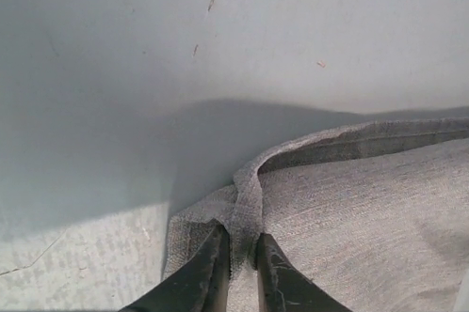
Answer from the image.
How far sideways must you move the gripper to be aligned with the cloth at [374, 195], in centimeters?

6.4 cm to the right, approximately.

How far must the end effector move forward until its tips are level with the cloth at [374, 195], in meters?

Something like 0.045 m.

